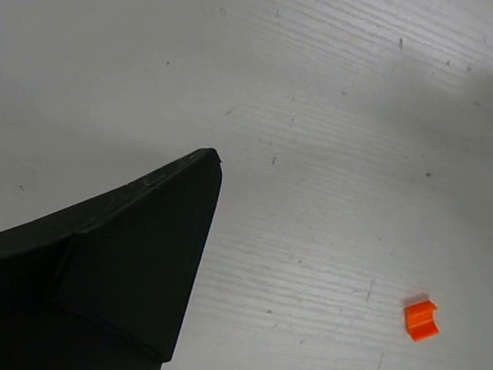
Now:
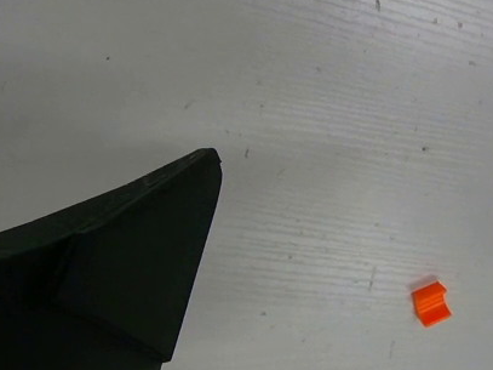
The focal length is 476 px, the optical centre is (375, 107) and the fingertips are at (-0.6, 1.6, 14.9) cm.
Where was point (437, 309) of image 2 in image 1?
[426, 325]
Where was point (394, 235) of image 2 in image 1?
[393, 252]
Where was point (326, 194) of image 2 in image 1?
[338, 206]
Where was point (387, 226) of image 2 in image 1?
[388, 242]
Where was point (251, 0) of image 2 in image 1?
[294, 27]
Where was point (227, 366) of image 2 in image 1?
[228, 360]
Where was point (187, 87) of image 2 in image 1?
[230, 97]
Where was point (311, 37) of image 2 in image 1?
[342, 64]
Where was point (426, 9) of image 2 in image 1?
[442, 51]
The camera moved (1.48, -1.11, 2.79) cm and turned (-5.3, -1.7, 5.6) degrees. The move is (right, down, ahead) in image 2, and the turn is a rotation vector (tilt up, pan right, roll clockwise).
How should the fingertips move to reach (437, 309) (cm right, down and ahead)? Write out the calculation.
In image 1: (426, 325)
Lens distortion: small
With the camera's turn undone = (426, 325) rotated by (5.3, 1.7, -5.6) degrees = (456, 268)
Shift in y = 268 - 309 = -41 px
Pixels from centre = 268 - 107 = 161 px
Depth = (focal length * move down - pixels from centre * move ahead) / shift = (476 * (-1.11) - 161 * 2.79) / (-41) = (-528.36 - 449.19) / (-41) = -977.55 / (-41) = 23.8 cm
Right of the camera = (x - centre x) * depth / focal length = (437 - 375) * 23.8 / 476 = 3.1 cm
Down from the camera = (y - centre y) * depth / focal length = (309 - 107) * 23.8 / 476 = 10.1 cm
From the fingertips = (right, down, depth) - fingertips = (3.1, 10.1, 23.8) - (-0.6, 1.6, 14.9) = (3.7, 8.5, 8.9) cm
If I closed now, would that point be between the fingertips? no
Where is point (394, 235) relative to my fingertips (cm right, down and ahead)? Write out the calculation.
In image 1: (393, 252)
Lens distortion: small
With the camera's turn undone = (393, 252) rotated by (5.3, 1.7, -5.6) degrees = (418, 202)
Shift in y = 202 - 235 = -33 px
Pixels from centre = 202 - 107 = 95 px
Depth = (focal length * move down - pixels from centre * move ahead) / shift = (476 * (-1.11) - 95 * 2.79) / (-33) = (-528.36 - 265.05) / (-33) = -793.41 / (-33) = 24.0 cm
Right of the camera = (x - centre x) * depth / focal length = (394 - 375) * 24.0 / 476 = 1.0 cm
Down from the camera = (y - centre y) * depth / focal length = (235 - 107) * 24.0 / 476 = 6.5 cm
From the fingertips = (right, down, depth) - fingertips = (1.0, 6.5, 24.0) - (-0.6, 1.6, 14.9) = (1.6, 4.9, 9.1) cm
If I closed now, would that point be between the fingertips? no
